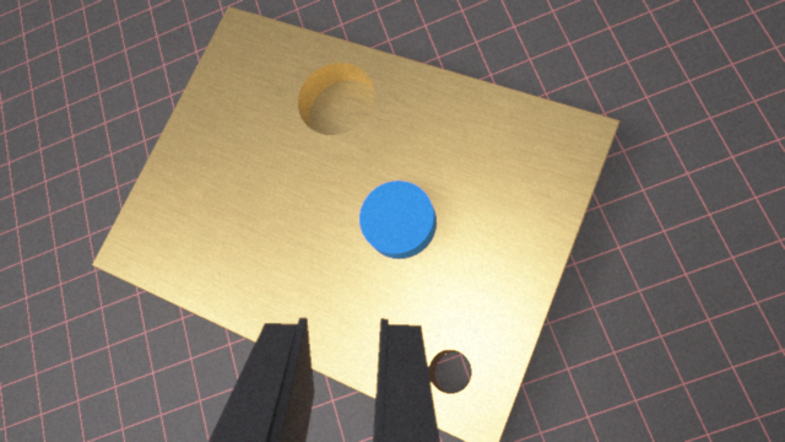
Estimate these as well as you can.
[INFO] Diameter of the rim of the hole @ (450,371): 1.8 centimeters
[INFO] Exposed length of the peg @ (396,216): 1.1 centimeters
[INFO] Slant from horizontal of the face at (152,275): 0°
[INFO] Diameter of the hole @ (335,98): 3.8 centimeters
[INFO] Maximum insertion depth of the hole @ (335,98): 1.7 centimeters
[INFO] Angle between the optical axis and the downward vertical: 19°
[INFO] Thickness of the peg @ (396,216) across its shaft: 3.2 centimeters
